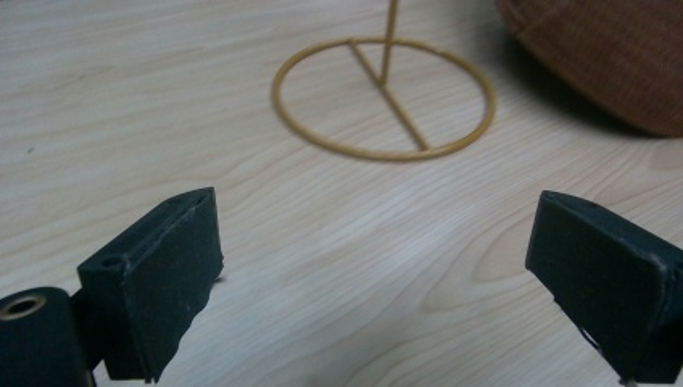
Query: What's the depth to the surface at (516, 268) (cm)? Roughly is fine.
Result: 16 cm
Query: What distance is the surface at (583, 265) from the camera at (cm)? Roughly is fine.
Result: 8 cm
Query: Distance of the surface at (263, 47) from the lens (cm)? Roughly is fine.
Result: 30 cm
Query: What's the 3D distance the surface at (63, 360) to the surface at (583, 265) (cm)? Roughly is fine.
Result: 10 cm
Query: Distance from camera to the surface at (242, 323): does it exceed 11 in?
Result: no
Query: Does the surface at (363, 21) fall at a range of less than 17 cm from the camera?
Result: no
